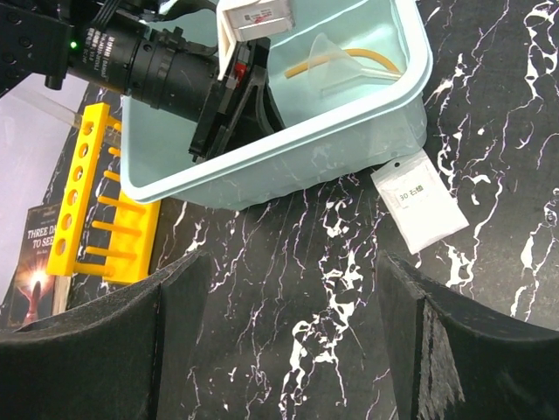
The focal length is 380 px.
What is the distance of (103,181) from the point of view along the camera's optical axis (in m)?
0.634

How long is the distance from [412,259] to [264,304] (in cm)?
17.1

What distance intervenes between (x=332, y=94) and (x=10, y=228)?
0.656 metres

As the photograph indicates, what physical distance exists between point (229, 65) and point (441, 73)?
23.4cm

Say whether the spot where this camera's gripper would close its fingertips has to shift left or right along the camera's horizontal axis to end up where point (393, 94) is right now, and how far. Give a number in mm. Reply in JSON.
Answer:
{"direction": "right", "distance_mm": 71}

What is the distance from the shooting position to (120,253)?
0.517m

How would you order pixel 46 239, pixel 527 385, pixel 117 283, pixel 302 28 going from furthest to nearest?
pixel 46 239 > pixel 117 283 > pixel 302 28 > pixel 527 385

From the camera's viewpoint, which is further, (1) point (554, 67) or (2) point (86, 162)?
(2) point (86, 162)

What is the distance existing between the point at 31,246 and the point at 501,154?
0.722m

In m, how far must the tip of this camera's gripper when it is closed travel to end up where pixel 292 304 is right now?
0.270

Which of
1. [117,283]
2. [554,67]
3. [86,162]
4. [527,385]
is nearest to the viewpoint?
[527,385]

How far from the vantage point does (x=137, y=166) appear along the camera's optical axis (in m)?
0.376

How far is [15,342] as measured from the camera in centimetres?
5.6

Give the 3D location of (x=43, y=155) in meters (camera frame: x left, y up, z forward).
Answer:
(0.443, 0.103, 0.747)

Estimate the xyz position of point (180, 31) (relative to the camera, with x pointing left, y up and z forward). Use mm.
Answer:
(76, 136, 298)

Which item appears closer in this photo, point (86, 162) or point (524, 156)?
point (524, 156)

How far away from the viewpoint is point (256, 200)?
43.7 centimetres

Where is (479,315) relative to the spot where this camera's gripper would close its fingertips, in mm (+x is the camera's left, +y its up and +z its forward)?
(-39, -4, -71)

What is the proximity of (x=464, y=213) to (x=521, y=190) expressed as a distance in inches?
2.06

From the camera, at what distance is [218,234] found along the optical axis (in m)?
0.483

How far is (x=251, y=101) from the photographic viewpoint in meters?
0.305

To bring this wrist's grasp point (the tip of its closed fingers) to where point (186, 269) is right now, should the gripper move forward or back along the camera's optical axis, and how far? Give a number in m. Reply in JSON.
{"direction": "back", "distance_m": 0.027}

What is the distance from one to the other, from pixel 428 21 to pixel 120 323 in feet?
1.463

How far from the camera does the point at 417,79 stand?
0.786 feet

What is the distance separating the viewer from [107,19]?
0.907ft

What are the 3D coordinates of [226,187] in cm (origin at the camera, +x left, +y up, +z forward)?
(5.0, 2.1, 36.9)

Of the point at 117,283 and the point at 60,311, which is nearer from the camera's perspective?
the point at 117,283
